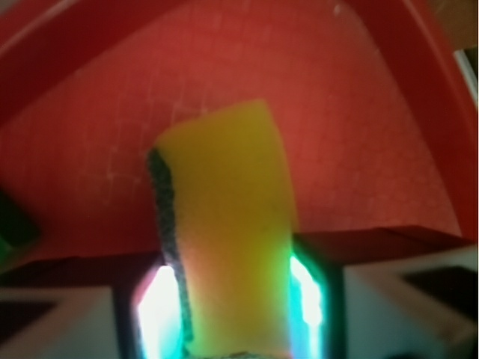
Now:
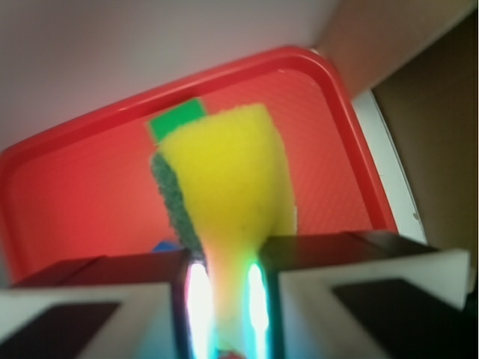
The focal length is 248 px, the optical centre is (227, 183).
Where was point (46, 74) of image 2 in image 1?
out of view
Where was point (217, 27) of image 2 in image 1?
out of view
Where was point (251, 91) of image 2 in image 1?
[142, 76]
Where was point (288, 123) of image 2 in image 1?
[292, 153]
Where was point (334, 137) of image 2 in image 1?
[412, 160]
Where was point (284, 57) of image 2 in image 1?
out of view
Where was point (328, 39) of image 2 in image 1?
out of view
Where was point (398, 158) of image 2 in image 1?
out of view
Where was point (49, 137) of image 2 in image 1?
out of view
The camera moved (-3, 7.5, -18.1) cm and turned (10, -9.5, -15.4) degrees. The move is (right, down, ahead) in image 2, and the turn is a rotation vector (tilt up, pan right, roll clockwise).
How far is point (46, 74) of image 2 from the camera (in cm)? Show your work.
Same point in image 1: out of view, so can't triangulate
Depth by eye: about 17.5 cm
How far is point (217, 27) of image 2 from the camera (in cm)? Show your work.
Same point in image 1: out of view, so can't triangulate
Depth by eye: about 19.5 cm
